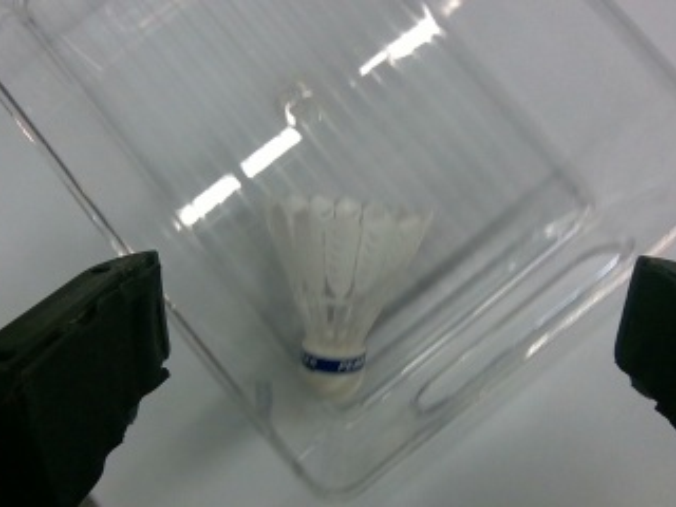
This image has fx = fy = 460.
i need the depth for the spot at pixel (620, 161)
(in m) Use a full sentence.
The distance between the lens and the spot at pixel (620, 161) is 0.205m.
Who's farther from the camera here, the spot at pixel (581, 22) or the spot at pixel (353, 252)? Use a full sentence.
Between the spot at pixel (581, 22) and the spot at pixel (353, 252), the object deeper in the scene is the spot at pixel (581, 22).
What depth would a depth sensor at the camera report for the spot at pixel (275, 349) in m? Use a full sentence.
The range from the camera to the spot at pixel (275, 349) is 0.204m.
